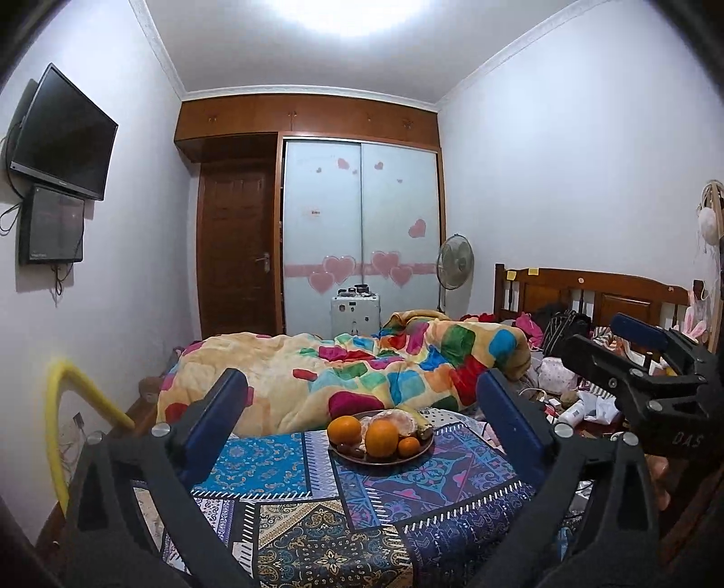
Q1. what's the real distance the peeled citrus @ (398,421) to point (431,401)
Answer in mm.
A1. The distance of the peeled citrus @ (398,421) from point (431,401) is about 349 mm.

Q2. Tell me the distance from the viewpoint to the small tangerine @ (408,447). Answer in mm.
A2. The small tangerine @ (408,447) has a depth from the camera of 407 mm.

Q3. What's the camera's distance to the colourful blanket @ (362,362) in mm?
A3. The colourful blanket @ (362,362) appears at a camera distance of 1022 mm.

Q4. camera-to-point (592,187) minus camera-to-patterned cloth @ (317,520) in mm?
A4. The difference in camera distance, point (592,187) minus the patterned cloth @ (317,520), is 736 mm.

Q5. How far does the peeled citrus @ (398,421) lie from the point of view of this shot in mm?
A5. The z-distance from the camera to the peeled citrus @ (398,421) is 461 mm.

Q6. For point (176,219) and point (490,477), whose distance to the camera is larger?
A6. For point (176,219) versus point (490,477), the deeper object is point (176,219).

Q7. which is deeper point (152,397) or point (489,450)
A7. Of point (152,397) and point (489,450), the one farther from the camera is point (152,397).

